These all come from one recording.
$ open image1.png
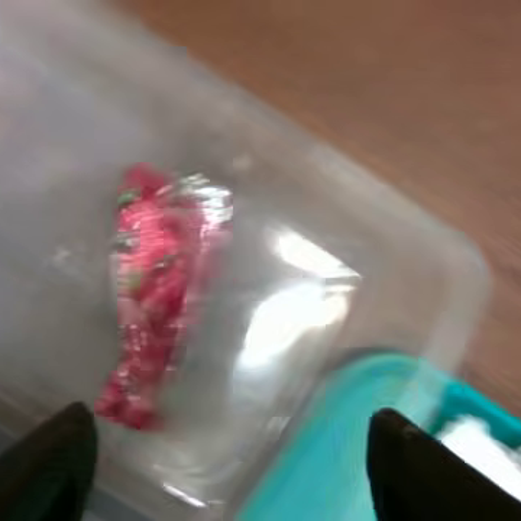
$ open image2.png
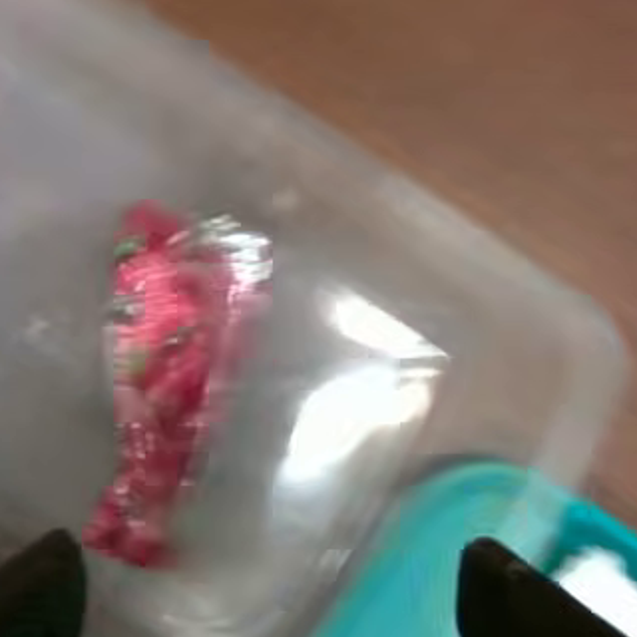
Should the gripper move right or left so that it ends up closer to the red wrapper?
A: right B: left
B
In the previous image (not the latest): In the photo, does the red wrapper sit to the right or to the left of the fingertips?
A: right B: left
B
